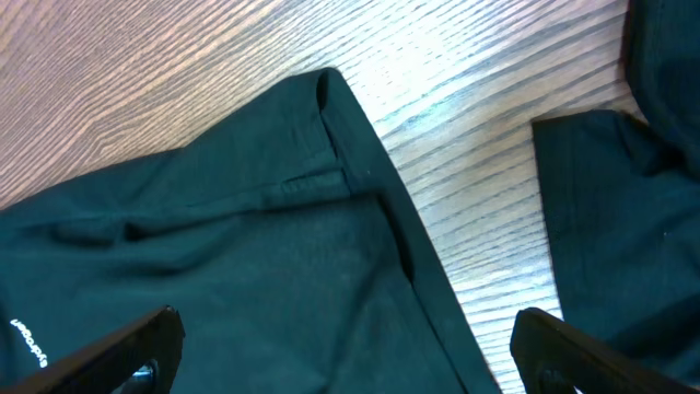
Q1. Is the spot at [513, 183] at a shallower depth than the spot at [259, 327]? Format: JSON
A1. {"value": true}

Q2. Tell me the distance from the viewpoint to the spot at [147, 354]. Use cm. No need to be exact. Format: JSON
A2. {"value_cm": 8}

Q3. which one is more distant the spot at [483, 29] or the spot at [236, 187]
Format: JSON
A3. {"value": "spot at [236, 187]"}

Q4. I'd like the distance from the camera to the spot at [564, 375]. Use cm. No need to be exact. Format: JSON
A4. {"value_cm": 7}

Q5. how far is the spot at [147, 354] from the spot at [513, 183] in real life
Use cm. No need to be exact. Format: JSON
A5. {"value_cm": 20}

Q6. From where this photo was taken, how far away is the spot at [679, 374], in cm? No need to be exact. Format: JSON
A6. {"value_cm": 19}

